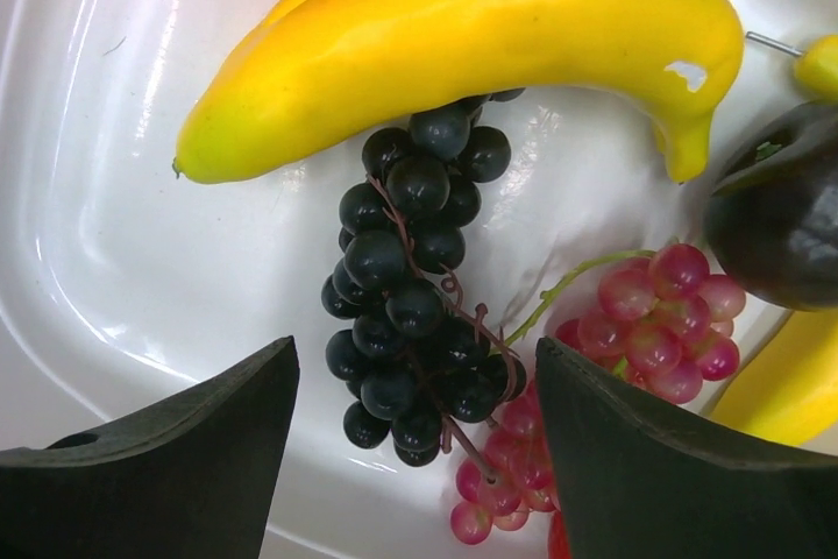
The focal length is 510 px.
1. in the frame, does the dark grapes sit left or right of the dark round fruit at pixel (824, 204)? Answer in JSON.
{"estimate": "left"}
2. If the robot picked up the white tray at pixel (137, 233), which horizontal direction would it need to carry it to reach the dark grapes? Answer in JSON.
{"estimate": "right"}
